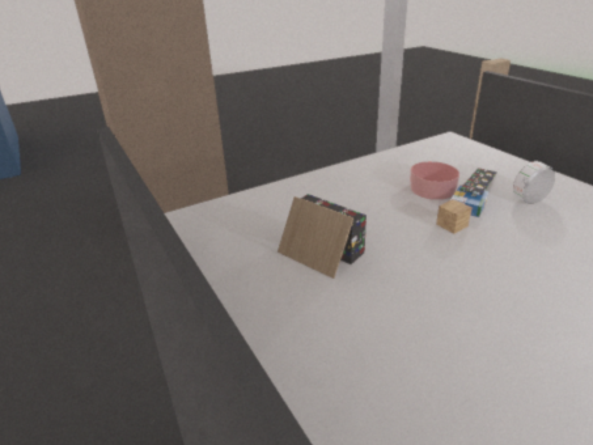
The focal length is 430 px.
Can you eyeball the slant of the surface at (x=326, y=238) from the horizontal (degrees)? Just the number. 60
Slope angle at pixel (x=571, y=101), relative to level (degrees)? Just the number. 90
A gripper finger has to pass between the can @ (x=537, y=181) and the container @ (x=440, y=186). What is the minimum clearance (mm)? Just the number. 108
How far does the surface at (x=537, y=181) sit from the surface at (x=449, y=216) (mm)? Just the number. 218
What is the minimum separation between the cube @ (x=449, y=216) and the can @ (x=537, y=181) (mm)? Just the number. 144
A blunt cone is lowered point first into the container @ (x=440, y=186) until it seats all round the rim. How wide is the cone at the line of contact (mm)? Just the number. 102
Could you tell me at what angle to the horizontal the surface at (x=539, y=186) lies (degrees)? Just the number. 90
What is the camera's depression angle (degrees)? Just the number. 32
